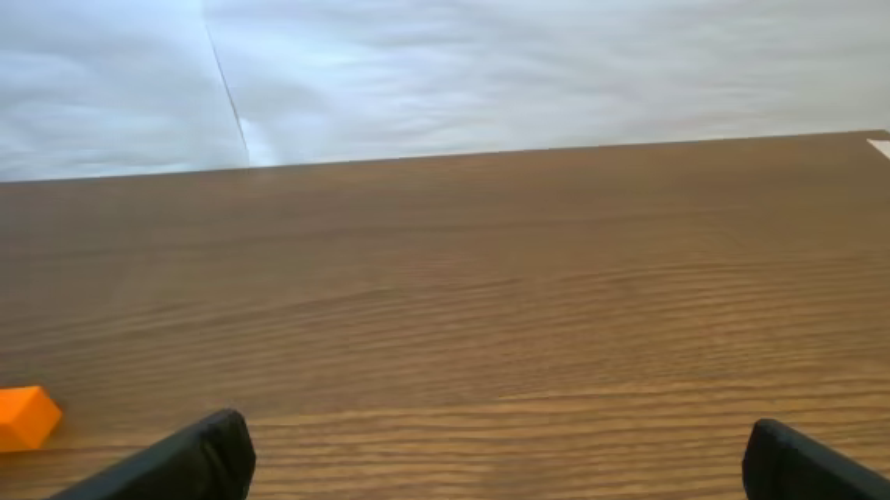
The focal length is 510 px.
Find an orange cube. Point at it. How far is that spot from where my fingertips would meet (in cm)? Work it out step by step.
Where the fingertips would meet: pixel (497, 442), depth ~ 9.9 cm
Orange cube: pixel (24, 419), depth ~ 29.1 cm
Forward = object depth - fingertip depth = 29.1 - 9.9 = 19.2 cm
Right of the fingertips ~ -27.1 cm
Down from the fingertips ~ 4.6 cm
Straight-line distance = sqrt(forward**2 + right**2 + down**2) = sqrt(19.2**2 + (-27.1)**2 + 4.6**2) = 33.5 cm
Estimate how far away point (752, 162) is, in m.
0.59
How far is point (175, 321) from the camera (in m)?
0.39
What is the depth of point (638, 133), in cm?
63.1
